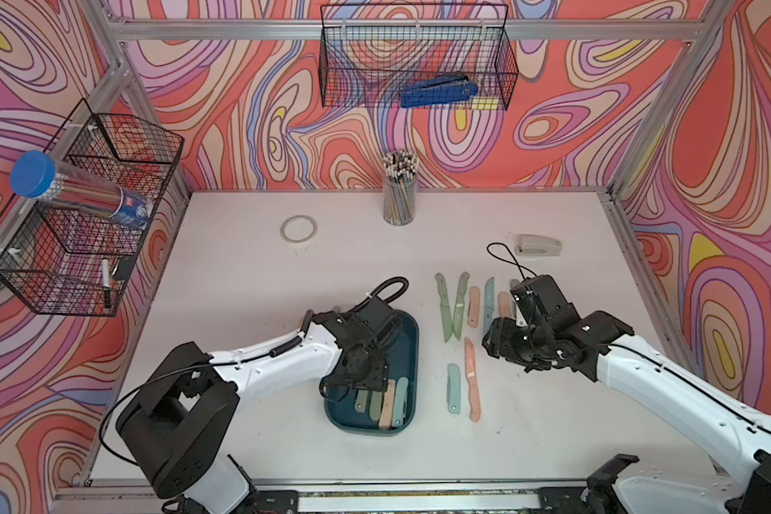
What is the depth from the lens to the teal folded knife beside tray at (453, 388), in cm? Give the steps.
Physical span ≈ 9.8 cm
Edge pixels: (453, 363), (453, 414)
Apparent span = 414 − 363 = 51 px
Focal length ≈ 450 px
Depth = focal length × physical span / apparent span = 450 × 9.8 / 51 = 86.5 cm
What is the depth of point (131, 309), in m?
1.01
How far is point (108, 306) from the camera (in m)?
0.70
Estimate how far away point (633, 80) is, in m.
1.02
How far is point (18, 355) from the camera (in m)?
0.70
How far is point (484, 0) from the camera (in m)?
0.91
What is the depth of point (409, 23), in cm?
90.3
